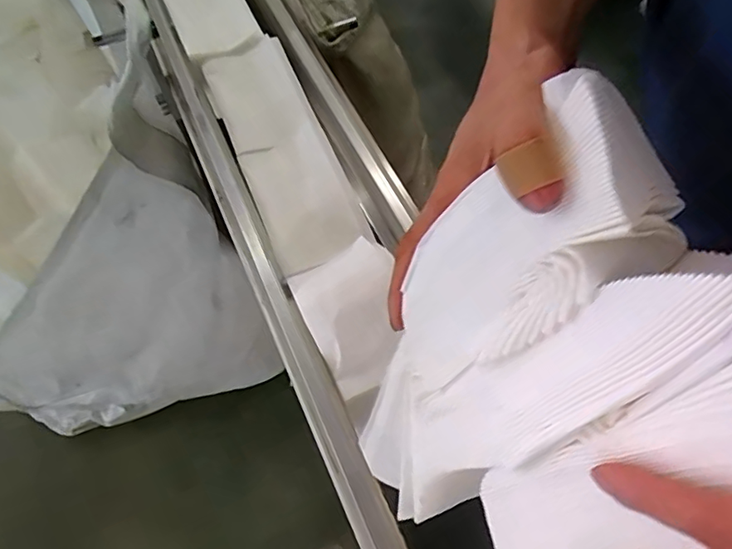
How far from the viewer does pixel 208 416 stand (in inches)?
48.27

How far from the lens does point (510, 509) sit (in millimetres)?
258

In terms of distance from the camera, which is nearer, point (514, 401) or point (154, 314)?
point (514, 401)

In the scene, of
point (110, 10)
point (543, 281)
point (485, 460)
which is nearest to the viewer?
point (543, 281)

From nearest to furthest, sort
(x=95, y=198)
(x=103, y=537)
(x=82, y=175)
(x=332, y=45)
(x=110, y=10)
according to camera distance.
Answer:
1. (x=332, y=45)
2. (x=95, y=198)
3. (x=110, y=10)
4. (x=82, y=175)
5. (x=103, y=537)

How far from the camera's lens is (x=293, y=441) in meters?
1.214

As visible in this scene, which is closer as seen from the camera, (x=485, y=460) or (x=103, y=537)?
(x=485, y=460)

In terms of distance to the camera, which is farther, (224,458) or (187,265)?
(224,458)

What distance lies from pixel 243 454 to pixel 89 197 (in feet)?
2.323

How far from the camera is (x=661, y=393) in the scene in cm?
20.7

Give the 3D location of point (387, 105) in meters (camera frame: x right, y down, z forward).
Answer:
(0.038, -0.298, 0.950)

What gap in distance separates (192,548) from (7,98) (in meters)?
0.973

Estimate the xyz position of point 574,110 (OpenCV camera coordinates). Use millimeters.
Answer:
(87, -69, 223)

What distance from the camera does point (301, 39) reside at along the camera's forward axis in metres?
0.594

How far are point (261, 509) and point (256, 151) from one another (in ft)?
3.026

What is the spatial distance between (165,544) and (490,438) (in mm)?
1135

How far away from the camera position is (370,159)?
2.253 feet

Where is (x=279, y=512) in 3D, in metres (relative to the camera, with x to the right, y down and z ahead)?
(-0.187, 0.514, 1.194)

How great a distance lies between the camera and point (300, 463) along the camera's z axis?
47.56 inches

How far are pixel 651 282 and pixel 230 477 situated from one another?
1158 millimetres

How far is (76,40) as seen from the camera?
1.098 meters

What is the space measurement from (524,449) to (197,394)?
960 mm

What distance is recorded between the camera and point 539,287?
0.235 metres
